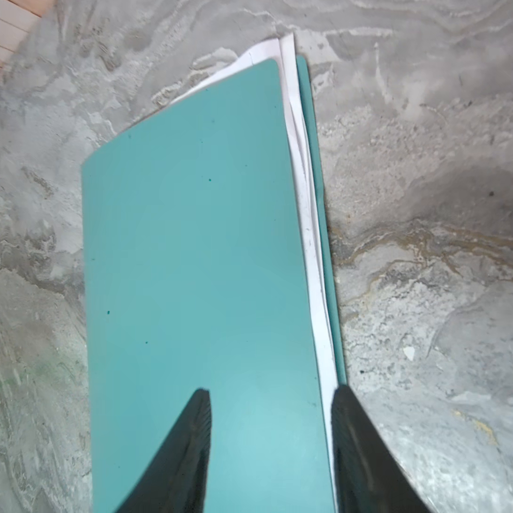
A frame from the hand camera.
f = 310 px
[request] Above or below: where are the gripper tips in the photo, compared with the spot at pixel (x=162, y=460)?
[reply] Above
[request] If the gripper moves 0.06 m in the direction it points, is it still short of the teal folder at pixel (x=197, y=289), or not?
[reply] Yep
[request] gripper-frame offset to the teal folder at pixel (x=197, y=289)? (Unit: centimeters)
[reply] 4.6 cm left / 5.3 cm down / 12.4 cm forward
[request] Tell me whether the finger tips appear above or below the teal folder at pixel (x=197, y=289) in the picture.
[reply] Below
